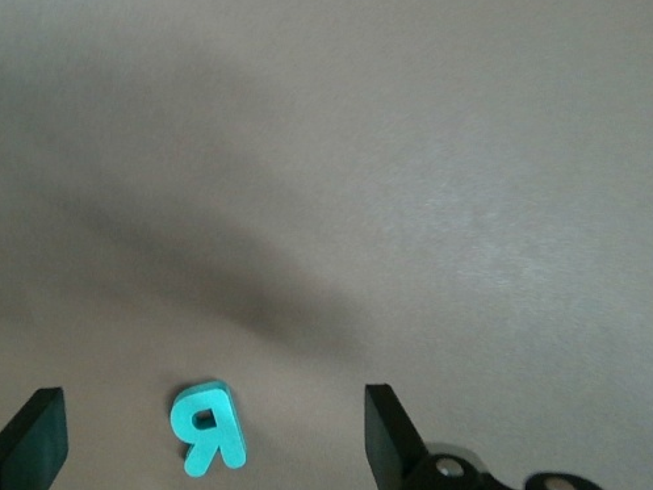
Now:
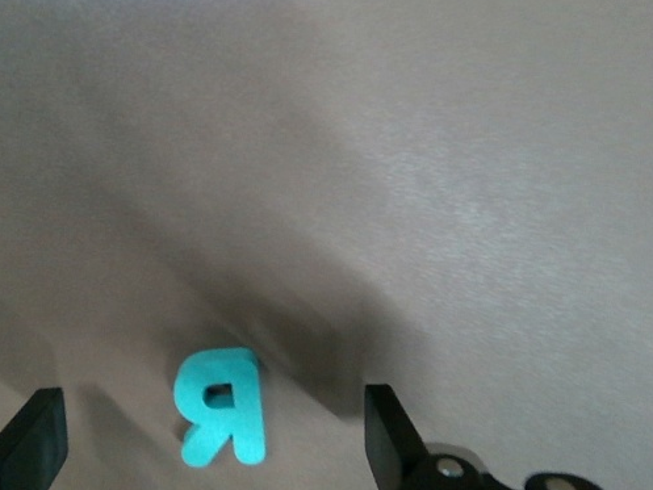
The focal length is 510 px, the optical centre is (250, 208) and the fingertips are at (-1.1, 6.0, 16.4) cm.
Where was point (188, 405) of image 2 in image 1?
[182, 429]
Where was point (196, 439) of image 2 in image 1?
[193, 455]
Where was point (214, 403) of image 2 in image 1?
[203, 426]
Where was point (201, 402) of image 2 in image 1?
[192, 426]
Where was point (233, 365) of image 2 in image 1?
[213, 395]
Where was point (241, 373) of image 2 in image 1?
[219, 400]
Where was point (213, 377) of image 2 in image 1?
[199, 405]
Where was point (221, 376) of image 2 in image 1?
[205, 403]
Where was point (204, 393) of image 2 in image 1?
[193, 419]
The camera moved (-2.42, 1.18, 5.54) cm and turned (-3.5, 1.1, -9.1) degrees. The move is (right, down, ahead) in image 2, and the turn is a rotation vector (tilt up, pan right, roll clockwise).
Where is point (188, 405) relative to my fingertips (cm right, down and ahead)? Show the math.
Same point in image 1: (182, 429)
Lens distortion: small
Without the rotation = (182, 429) rotated by (3.5, -1.1, 9.1) degrees = (143, 380)
Parallax in x = 143 − 188 = -45 px
Pixels from centre = 143 − 250 = -107 px
Depth = (focal length × move right − pixels from centre × move ahead) ÷ parallax = (510 × (-2.42) − (-107) × 5.54) ÷ (-45) = (-1234.2 − (-592.78)) ÷ (-45) = -641.42 ÷ (-45) = 14.3 cm
Right of the camera = (x − centre x) × depth ÷ focal length = (188 − 250) × 14.3 ÷ 510 = -1.7 cm
Down from the camera = (y − centre y) × depth ÷ focal length = (405 − 208) × 14.3 ÷ 510 = 5.5 cm
From the fingertips = (right, down, depth) − fingertips = (-1.7, 5.5, 14.3) − (-1.1, 6.0, 16.4) = (-0.6, -0.5, -2.1) cm
Between the fingers? yes
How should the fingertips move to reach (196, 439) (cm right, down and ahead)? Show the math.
Same point in image 1: (193, 455)
Lens distortion: small
Without the rotation = (193, 455) rotated by (3.5, -1.1, 9.1) degrees = (150, 406)
Parallax in x = 150 − 196 = -46 px
Pixels from centre = 150 − 250 = -100 px
Depth = (focal length × move right − pixels from centre × move ahead) ÷ parallax = (510 × (-2.42) − (-100) × 5.54) ÷ (-46) = (-1234.2 − (-554)) ÷ (-46) = -680.2 ÷ (-46) = 14.8 cm
Right of the camera = (x − centre x) × depth ÷ focal length = (196 − 250) × 14.8 ÷ 510 = -1.6 cm
Down from the camera = (y − centre y) × depth ÷ focal length = (439 − 208) × 14.8 ÷ 510 = 6.7 cm
From the fingertips = (right, down, depth) − fingertips = (-1.6, 6.7, 14.8) − (-1.1, 6.0, 16.4) = (-0.5, 0.7, -1.6) cm
Between the fingers? yes
